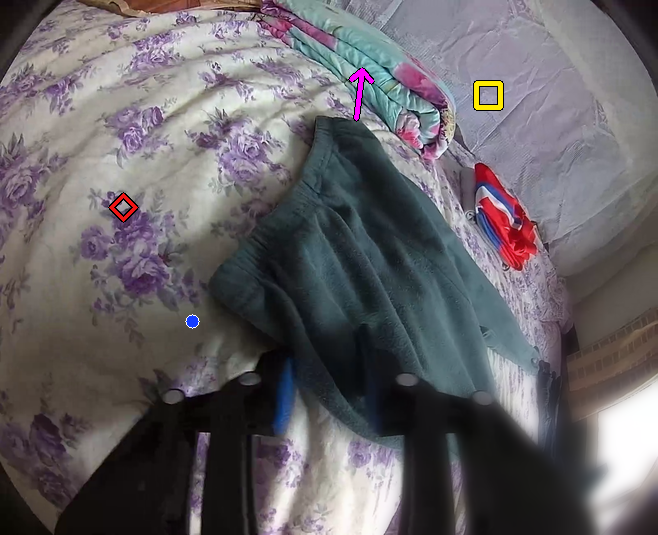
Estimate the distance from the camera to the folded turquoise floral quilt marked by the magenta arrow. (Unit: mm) 316 millimetres.
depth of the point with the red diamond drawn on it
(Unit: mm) 81 millimetres.
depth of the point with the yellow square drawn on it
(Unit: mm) 506 millimetres.
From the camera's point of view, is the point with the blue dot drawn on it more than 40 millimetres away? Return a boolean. True
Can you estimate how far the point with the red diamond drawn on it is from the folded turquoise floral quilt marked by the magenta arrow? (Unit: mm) 407 millimetres.
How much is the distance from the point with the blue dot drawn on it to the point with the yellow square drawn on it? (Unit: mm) 875 millimetres.
